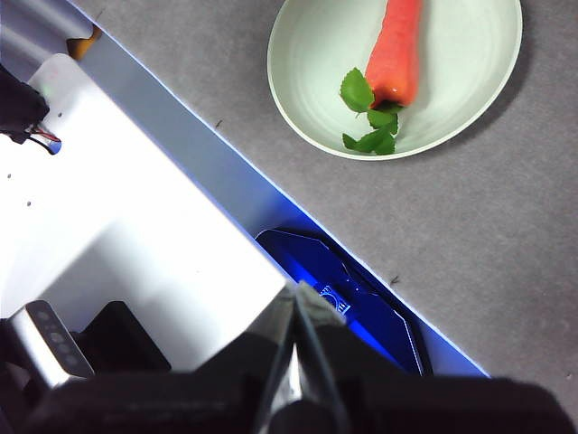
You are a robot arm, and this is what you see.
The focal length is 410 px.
Q1. Compute the depth of the point at (x=72, y=369) in camera coordinates. Use a full sentence.
A1. The point at (x=72, y=369) sits 32.5 centimetres from the camera.

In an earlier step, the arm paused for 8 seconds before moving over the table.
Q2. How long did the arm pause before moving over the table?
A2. The arm paused for 8 seconds.

Q3. For the point at (x=413, y=174) and the point at (x=53, y=202), whose distance to the camera is larger? Use a full sentence.
A3. Checking the point at (x=413, y=174) against the point at (x=53, y=202), the farther from the camera turns out to be the point at (x=53, y=202).

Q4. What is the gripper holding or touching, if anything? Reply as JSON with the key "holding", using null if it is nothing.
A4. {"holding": null}

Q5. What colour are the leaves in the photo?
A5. The leaves are green.

Q6. Let me check the distance from the plate @ (x=470, y=63) to the point at (x=72, y=369). Use a full sentence.
A6. The estimated distance from the point at (x=72, y=369) to the plate @ (x=470, y=63) is 39.7 centimetres.

Q7. Can you tell how far the plate @ (x=470, y=63) is from the camera? Use a full sentence.
A7. Relative to the camera, the plate @ (x=470, y=63) sits at a depth of 32.3 centimetres.

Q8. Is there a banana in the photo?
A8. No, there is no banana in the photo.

